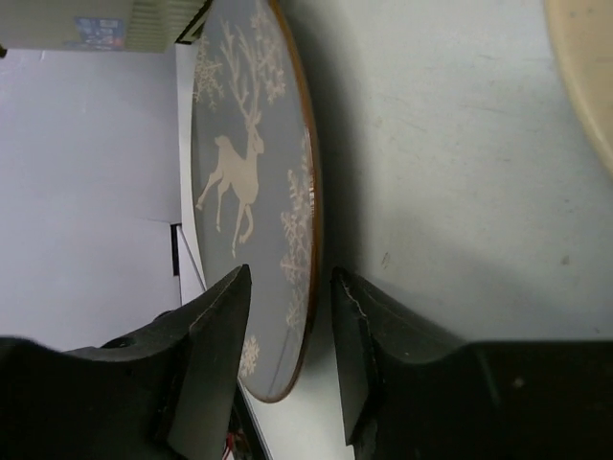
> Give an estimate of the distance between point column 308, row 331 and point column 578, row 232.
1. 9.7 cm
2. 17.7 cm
1. 9.7 cm
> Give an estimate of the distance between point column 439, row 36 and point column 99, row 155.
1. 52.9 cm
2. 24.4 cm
1. 52.9 cm
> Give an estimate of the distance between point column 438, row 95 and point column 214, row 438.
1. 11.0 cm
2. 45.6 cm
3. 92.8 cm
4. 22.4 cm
1. 11.0 cm
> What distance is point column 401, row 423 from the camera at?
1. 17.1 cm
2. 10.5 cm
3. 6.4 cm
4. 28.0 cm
3. 6.4 cm
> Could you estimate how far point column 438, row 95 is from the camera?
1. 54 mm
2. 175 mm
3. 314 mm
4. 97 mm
4. 97 mm
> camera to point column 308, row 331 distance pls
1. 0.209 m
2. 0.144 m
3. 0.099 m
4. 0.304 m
2. 0.144 m
